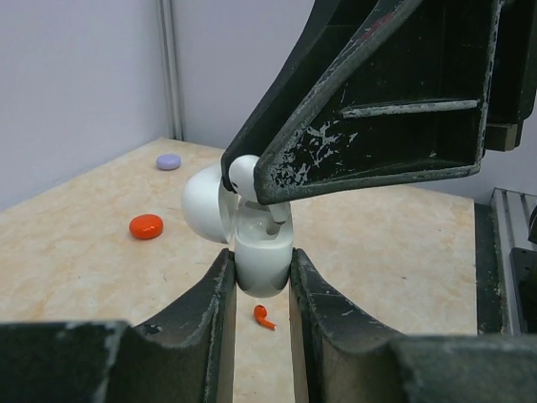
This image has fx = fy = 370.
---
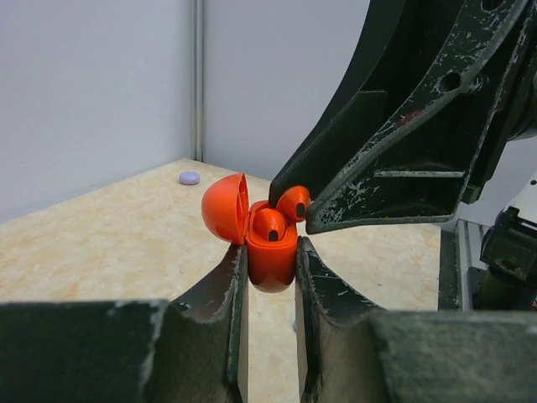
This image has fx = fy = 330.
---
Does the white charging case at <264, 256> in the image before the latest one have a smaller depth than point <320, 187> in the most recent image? yes
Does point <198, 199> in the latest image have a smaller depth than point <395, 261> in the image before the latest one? no
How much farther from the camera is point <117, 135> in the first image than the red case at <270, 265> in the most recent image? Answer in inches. 26.7 inches
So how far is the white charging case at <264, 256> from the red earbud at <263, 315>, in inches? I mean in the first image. 12.0 inches
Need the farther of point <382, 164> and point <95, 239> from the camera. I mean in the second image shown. point <95, 239>
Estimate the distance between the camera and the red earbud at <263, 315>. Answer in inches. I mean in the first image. 16.0 inches
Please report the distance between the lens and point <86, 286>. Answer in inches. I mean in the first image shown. 17.7 inches
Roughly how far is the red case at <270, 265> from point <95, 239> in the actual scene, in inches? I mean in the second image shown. 20.5 inches
